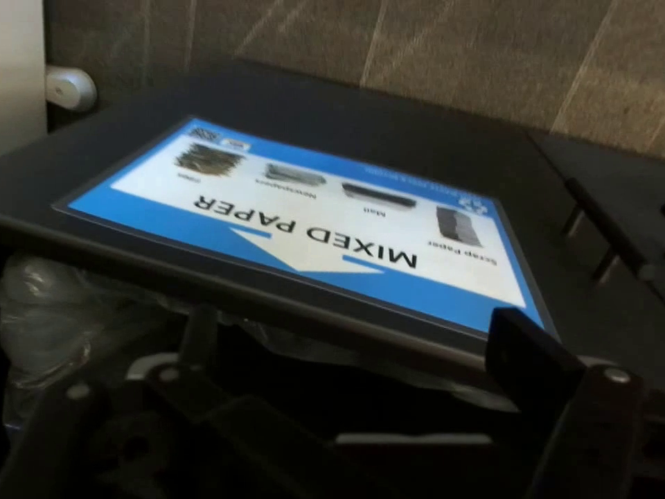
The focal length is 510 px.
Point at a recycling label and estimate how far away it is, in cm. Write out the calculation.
Position in the image: (364, 229)
Endpoints: (128, 163), (523, 275)
Size in pixels = √((523 - 128)² + (275 - 163)²) = 411 px
True size ≈ 28.1 cm
Depth = focal length · true size / size in pixels = 510 · 28.1 / 411 = 34.9 cm
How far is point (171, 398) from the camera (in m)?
0.102
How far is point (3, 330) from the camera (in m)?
0.346
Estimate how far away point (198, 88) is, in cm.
59.9
